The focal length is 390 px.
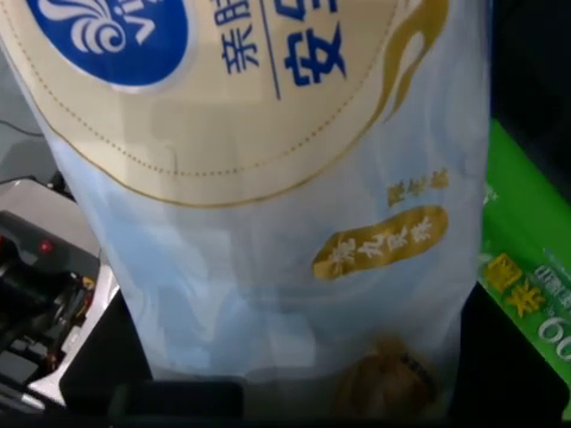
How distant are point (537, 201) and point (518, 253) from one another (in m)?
0.025

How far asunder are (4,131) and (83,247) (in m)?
0.488

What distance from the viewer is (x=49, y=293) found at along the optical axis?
90.2 cm

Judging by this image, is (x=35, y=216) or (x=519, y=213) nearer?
(x=519, y=213)

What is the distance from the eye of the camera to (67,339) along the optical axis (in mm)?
928

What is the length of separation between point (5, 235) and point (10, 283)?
117mm

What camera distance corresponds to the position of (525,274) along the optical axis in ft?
0.606

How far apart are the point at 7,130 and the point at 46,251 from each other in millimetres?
440

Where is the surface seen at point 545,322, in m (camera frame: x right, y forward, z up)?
(0.117, 0.186, -0.049)

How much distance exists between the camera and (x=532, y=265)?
186 mm

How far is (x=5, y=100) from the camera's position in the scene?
1.046 meters

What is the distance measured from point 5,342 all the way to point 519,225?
3.035ft

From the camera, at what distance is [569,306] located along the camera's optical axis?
0.623ft

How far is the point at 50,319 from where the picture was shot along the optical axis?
911 millimetres

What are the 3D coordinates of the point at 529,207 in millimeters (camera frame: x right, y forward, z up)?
(110, 185, 3)

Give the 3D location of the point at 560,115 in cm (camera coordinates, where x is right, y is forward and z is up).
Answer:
(21.5, 32.3, 7.7)

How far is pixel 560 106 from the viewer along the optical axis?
323 mm

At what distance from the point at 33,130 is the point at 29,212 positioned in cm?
33.0

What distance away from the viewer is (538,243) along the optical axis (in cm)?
18.7
